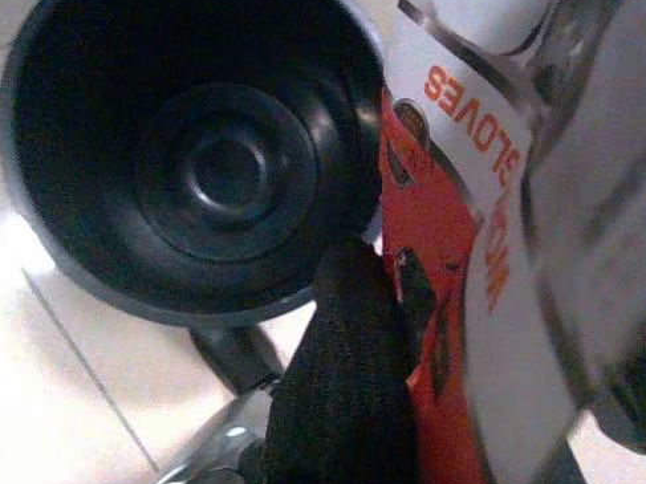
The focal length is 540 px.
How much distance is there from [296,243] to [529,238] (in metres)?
0.498

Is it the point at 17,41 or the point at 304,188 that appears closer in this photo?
the point at 17,41

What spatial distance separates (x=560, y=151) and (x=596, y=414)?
1.195 ft

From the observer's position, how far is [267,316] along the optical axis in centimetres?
37.4

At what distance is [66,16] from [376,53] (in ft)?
0.642

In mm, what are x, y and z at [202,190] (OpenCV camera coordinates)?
(-129, -56, 581)

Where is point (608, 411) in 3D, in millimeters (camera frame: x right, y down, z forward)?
(178, 106, 332)

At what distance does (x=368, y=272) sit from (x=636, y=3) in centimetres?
4.5

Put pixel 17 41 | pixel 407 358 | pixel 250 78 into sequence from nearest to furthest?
pixel 407 358, pixel 17 41, pixel 250 78

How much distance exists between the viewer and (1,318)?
55.6 centimetres

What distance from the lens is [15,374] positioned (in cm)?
55.7

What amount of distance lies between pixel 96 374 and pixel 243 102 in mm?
320

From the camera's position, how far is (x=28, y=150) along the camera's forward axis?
336mm

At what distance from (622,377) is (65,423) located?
0.517 m

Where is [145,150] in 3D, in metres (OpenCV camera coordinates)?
(-0.182, -0.094, 0.557)

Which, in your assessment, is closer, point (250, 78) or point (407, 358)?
point (407, 358)

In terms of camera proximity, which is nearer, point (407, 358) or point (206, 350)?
point (407, 358)

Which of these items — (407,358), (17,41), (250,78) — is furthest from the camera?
(250,78)

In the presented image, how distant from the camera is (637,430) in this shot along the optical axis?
308mm

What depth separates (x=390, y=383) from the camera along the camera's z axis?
61mm

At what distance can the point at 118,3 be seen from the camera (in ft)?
1.174

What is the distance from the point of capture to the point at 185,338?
22.92 inches

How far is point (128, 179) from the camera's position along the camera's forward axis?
1.769 ft
